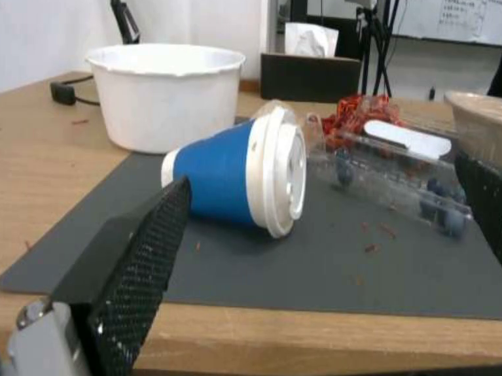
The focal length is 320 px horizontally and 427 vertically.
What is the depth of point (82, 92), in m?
0.637
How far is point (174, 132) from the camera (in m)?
0.421
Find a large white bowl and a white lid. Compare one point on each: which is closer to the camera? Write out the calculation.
Large white bowl: pixel (166, 91), depth ≈ 39.4 cm
White lid: pixel (280, 176), depth ≈ 25.2 cm
Compare the depths: 25.2 < 39.4
Answer: white lid
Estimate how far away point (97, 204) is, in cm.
32.8
